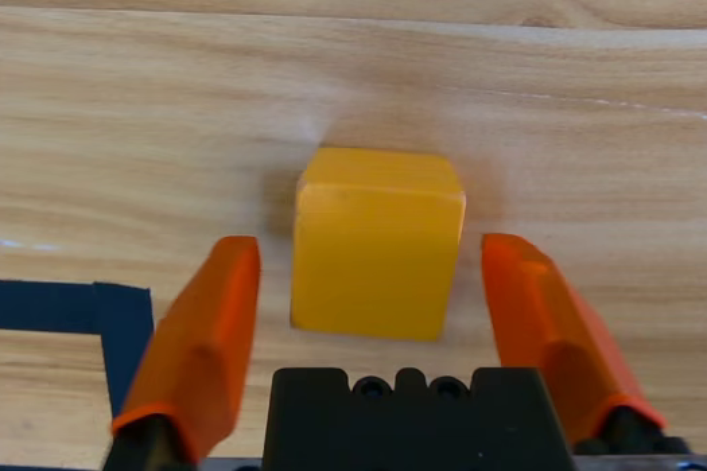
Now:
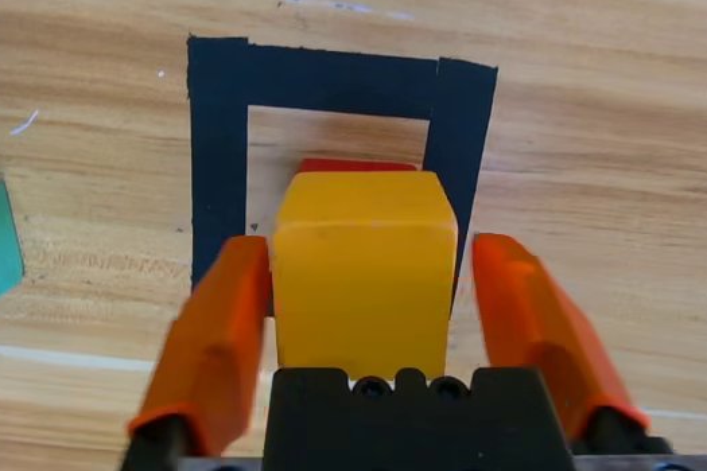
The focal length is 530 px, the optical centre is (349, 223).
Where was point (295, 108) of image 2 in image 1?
out of view
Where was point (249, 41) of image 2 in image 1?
out of view
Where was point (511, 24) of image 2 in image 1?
[150, 252]
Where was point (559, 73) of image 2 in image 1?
hidden
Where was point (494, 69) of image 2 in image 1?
[147, 290]
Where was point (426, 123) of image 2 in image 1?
[98, 337]
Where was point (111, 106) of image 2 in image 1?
out of view
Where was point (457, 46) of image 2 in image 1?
[106, 272]
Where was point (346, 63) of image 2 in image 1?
[11, 289]
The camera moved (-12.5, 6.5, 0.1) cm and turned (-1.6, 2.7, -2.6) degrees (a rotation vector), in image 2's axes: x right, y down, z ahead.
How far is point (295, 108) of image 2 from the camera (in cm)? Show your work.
Same point in image 1: out of view, so can't triangulate
Depth ≈ 18.0 cm
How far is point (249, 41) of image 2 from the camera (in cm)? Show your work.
Same point in image 1: out of view, so can't triangulate
Depth ≈ 17.3 cm
